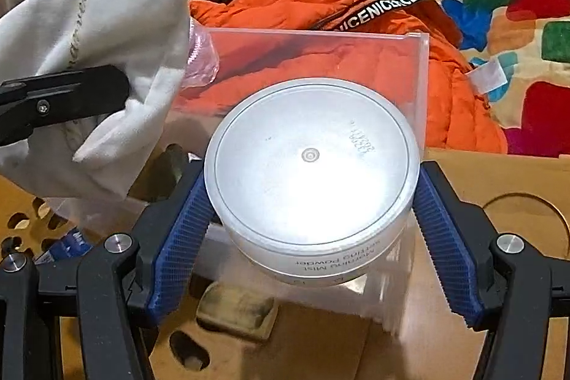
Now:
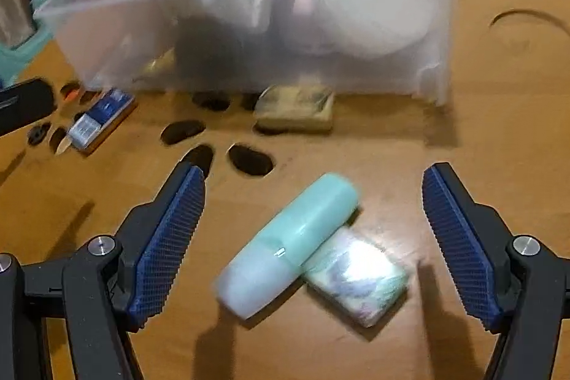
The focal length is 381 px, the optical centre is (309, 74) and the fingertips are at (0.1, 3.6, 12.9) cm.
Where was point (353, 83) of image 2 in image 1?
[301, 296]
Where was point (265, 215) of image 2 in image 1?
out of view
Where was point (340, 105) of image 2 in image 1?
[283, 316]
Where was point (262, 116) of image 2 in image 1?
[202, 316]
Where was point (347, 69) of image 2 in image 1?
[295, 286]
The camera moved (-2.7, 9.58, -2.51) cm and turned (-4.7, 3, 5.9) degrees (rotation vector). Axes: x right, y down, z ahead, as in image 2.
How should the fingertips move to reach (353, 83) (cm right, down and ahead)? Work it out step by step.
Match in image 1: (301, 296)
Lens distortion: too large to triangulate
Depth by eye ~ 20.2 cm
Right of the camera = (x - centre x) * depth / focal length = (353 - 309) * 20.2 / 381 = 2.3 cm
Down from the camera = (y - centre y) * depth / focal length = (83 - 74) * 20.2 / 381 = 0.5 cm
From the fingertips = (right, down, depth) - fingertips = (2.3, 0.5, 20.2) - (0.1, 3.6, 12.9) = (2.2, -3.1, 7.3) cm
Is that point where the fingertips would close? no
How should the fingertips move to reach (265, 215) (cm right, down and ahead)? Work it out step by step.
Match in image 1: out of view, so can't triangulate
Depth by eye ~ 16.2 cm
Right of the camera ~ -2.0 cm
Down from the camera ~ 6.3 cm
From the fingertips = (right, down, depth) - fingertips = (-2.0, 6.3, 16.2) - (0.1, 3.6, 12.9) = (-2.1, 2.7, 3.3) cm
Is that point where the fingertips would close? no
